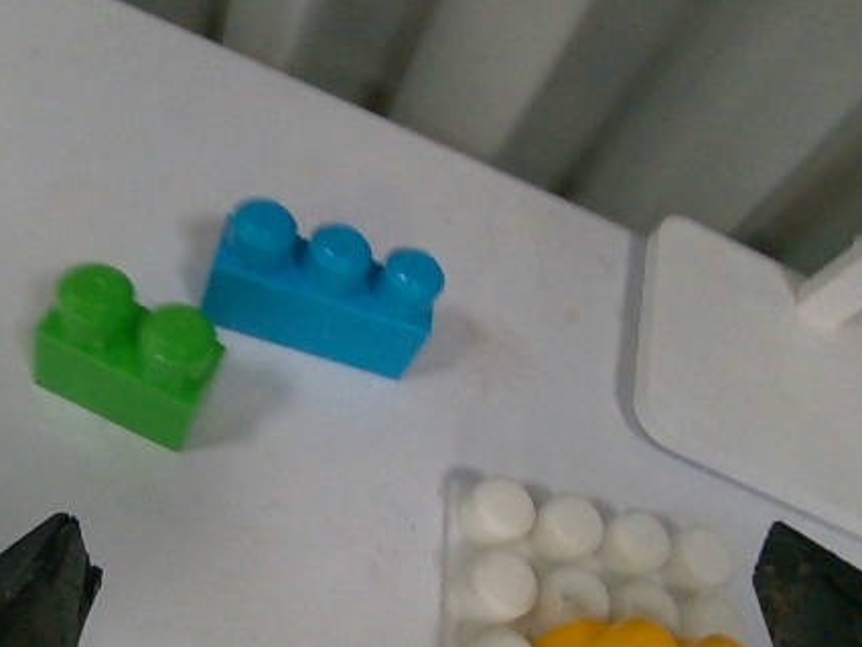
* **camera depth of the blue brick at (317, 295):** 32.7 cm
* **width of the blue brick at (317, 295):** 5.7 cm
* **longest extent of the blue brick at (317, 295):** 9.1 cm
